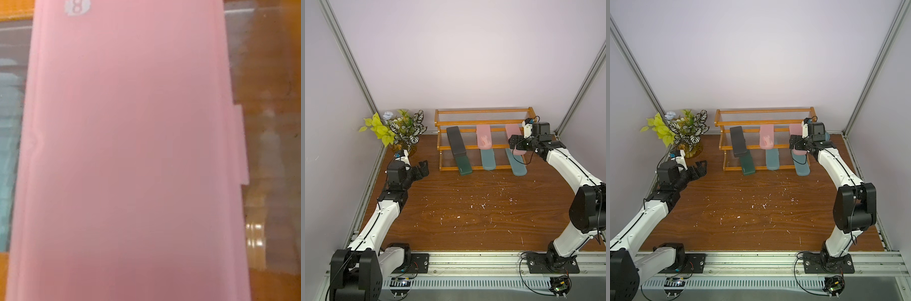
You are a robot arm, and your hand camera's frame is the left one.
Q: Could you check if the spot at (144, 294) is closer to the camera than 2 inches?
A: no
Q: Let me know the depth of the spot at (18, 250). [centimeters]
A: 11.8
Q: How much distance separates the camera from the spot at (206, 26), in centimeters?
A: 14.1
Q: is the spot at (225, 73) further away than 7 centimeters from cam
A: yes
